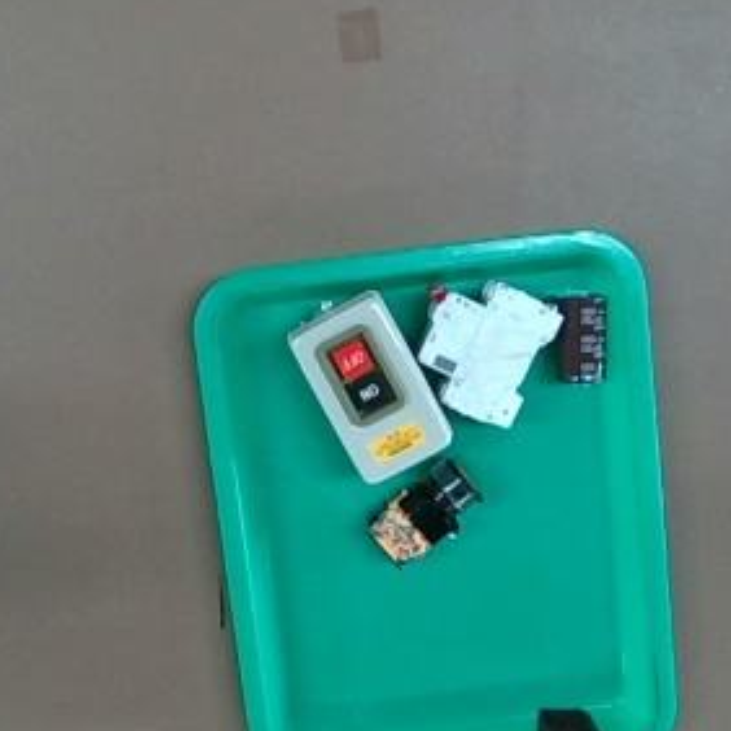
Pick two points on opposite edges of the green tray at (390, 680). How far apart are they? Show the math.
Physical size ≈ 26.4 cm
Edge pixels: (224, 541), (659, 488)
Size in the image = √((659 - 224)² + (541 - 488)²) = 438 px
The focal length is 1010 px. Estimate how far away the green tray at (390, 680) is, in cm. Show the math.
Distance from the camera = focal length · physical size / size in the image = 1010 · 26.4 / 438 = 60.9 cm
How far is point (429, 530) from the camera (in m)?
0.60
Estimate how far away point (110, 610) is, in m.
0.63
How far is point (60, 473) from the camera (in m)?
0.62
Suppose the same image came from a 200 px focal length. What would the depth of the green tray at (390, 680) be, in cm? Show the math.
Distance from the camera = focal length · physical size / size in the image = 200 · 26.4 / 438 = 12.1 cm
